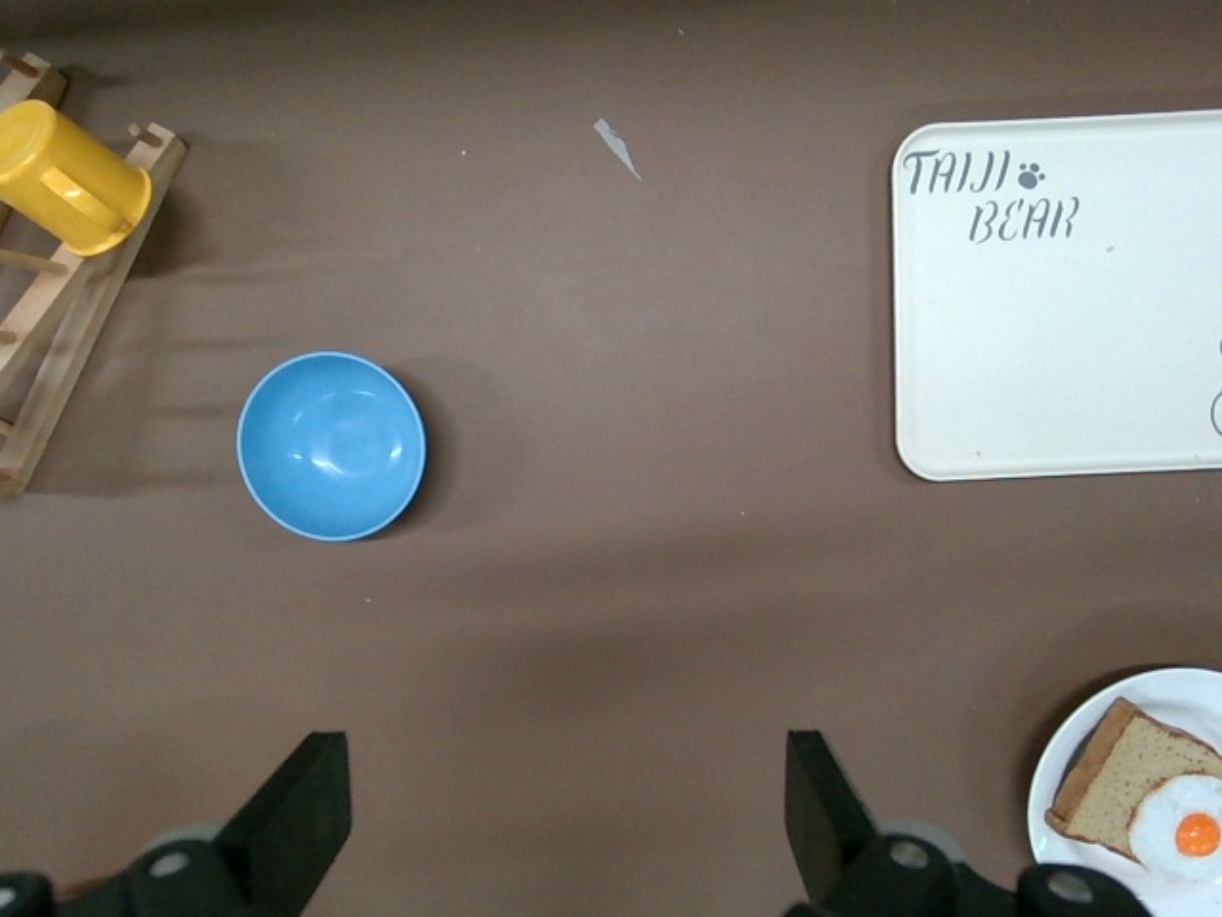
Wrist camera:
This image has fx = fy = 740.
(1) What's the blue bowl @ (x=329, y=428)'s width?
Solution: 130 mm
